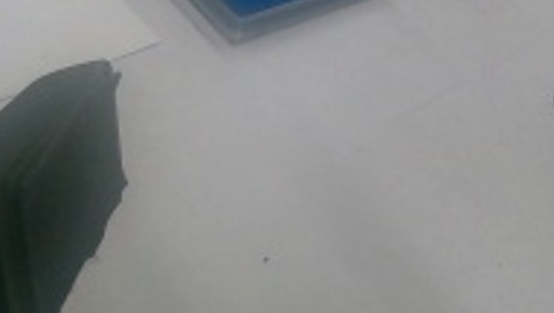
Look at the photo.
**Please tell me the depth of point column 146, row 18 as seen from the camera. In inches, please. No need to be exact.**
Approximately 10 inches.

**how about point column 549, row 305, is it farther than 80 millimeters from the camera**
yes

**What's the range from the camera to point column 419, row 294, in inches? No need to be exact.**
It's about 8 inches away.

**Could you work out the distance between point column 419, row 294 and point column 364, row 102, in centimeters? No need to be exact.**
About 8 centimeters apart.

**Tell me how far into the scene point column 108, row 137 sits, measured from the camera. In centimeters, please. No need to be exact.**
It's roughly 9 centimeters from the lens.

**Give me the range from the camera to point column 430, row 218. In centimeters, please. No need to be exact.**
21 centimeters.

